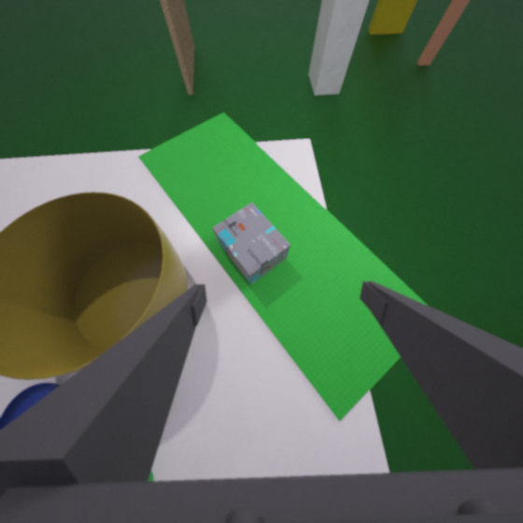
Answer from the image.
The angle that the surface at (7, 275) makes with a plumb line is 3°.
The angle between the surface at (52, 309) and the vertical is 10°.
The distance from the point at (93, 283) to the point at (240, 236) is 28.1 cm.
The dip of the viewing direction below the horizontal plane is 70°.
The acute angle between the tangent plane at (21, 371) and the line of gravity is 2°.
